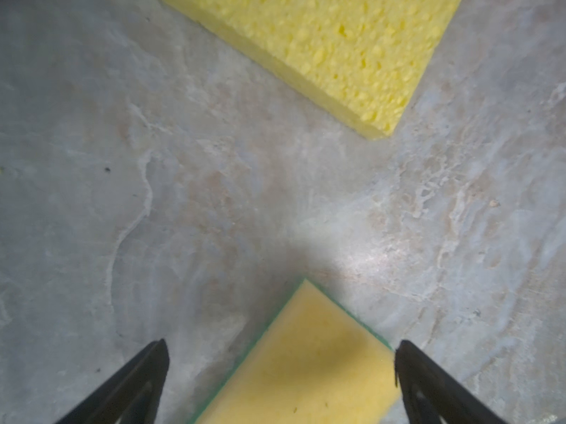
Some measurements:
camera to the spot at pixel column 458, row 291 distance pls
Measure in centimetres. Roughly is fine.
14 cm
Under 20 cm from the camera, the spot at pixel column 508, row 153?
yes
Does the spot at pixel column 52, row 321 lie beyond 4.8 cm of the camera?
yes
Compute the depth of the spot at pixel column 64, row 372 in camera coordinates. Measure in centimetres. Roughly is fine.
11 cm
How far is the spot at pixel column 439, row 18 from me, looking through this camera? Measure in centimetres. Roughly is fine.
10 cm
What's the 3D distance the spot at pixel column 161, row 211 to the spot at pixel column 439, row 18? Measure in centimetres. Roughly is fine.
14 cm
